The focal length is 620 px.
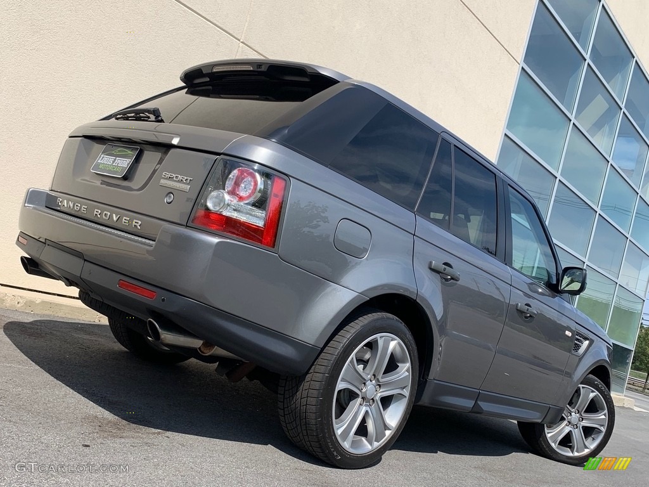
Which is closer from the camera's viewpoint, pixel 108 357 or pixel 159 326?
pixel 159 326

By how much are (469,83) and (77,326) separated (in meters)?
6.84

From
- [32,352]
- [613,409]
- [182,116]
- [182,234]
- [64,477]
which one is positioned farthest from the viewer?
[613,409]

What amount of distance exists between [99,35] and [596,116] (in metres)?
10.7

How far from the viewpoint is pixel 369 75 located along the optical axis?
7.54 meters

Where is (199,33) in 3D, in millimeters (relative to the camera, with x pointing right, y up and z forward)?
(-1152, 1937, 5750)

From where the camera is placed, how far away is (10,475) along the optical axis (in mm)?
1954

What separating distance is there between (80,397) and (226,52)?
4004 millimetres

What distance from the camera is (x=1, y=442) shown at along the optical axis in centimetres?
220

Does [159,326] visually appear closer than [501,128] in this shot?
Yes

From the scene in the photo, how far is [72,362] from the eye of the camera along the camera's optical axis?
3.56 meters

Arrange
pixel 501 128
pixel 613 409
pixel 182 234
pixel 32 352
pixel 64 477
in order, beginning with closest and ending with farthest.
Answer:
pixel 64 477 → pixel 182 234 → pixel 32 352 → pixel 613 409 → pixel 501 128

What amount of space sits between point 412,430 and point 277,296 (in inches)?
94.9

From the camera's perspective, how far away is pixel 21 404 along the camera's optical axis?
265 cm

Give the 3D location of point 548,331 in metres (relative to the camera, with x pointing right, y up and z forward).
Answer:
(1.52, -0.60, 4.21)

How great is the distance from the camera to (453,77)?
8992 millimetres

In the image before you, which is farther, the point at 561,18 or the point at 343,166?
the point at 561,18

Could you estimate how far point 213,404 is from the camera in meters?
3.51

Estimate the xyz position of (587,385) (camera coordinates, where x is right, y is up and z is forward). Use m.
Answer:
(2.07, -1.12, 4.89)

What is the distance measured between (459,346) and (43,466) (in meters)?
2.16

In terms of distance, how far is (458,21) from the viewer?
8898 mm

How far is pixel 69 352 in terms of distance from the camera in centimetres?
379

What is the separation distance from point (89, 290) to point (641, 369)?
63.2m
